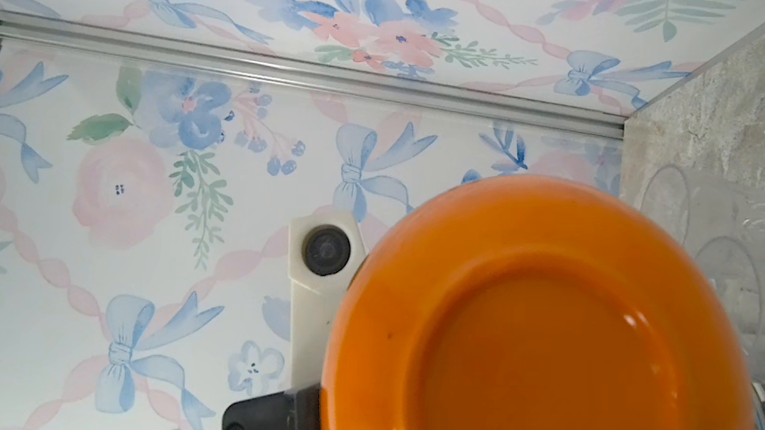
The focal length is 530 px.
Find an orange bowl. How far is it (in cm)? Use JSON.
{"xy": [535, 368], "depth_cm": 9.9}
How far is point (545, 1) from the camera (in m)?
0.545
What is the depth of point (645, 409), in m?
0.096
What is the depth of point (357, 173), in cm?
80.3
